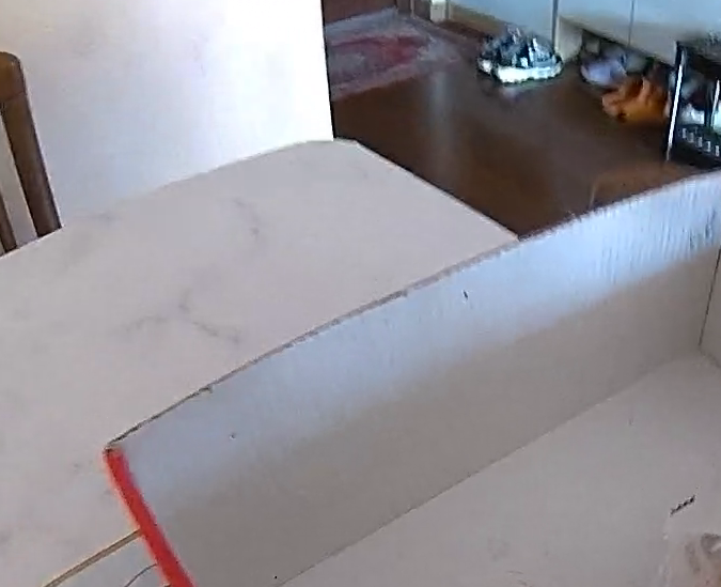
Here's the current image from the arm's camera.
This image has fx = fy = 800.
Question: Which of these two is further from the camera: point [208, 182], point [523, 112]?
A. point [523, 112]
B. point [208, 182]
Answer: A.

Question: Which of these two is further from the camera: point [175, 573], point [114, 305]?
A. point [175, 573]
B. point [114, 305]
Answer: B.

Question: Which of these two is further from the camera: point [128, 333], point [395, 521]?
A. point [128, 333]
B. point [395, 521]
Answer: A.

Question: How far back from the lens is point [566, 148]?
A. 65.2 centimeters
B. 219.8 centimeters
C. 403.5 centimeters
D. 119.7 centimeters
Answer: B.

